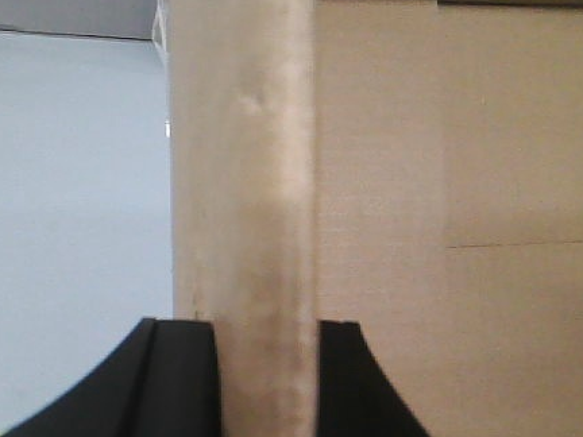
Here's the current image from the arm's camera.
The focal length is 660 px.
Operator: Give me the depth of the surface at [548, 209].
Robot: 37.1 cm
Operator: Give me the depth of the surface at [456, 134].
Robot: 36.0 cm
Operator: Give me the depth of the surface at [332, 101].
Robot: 34.5 cm
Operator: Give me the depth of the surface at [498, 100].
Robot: 36.7 cm
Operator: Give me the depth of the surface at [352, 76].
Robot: 34.5 cm
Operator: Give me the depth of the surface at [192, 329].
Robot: 10.3 cm
